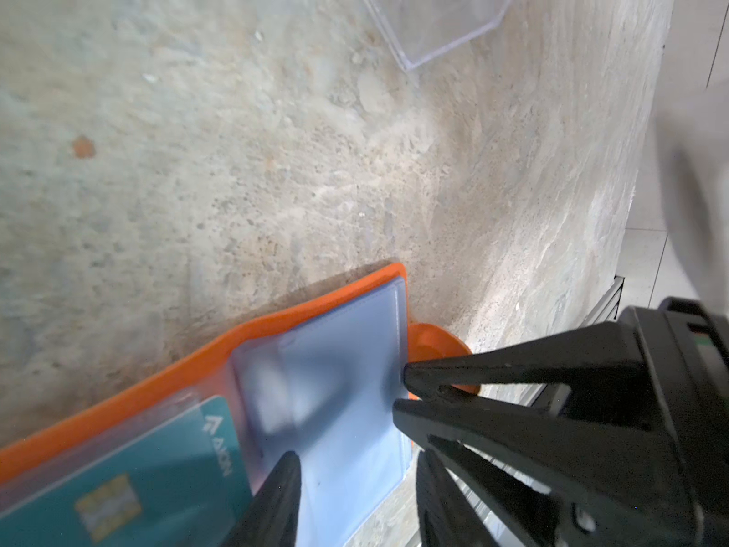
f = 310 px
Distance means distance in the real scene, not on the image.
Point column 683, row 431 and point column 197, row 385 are 12 cm apart.
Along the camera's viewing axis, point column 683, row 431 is 8 cm out.
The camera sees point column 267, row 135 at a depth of 8 cm.
